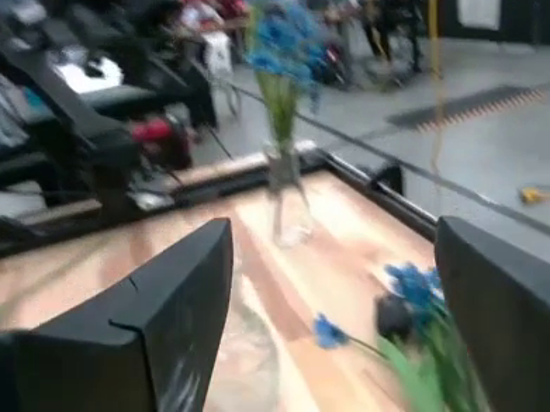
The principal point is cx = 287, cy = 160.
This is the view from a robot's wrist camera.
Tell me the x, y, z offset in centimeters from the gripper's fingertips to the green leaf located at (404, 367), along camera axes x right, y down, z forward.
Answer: (8.1, 15.4, 27.0)
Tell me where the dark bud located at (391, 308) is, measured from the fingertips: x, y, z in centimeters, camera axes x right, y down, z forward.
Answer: (8.2, 12.2, 32.4)
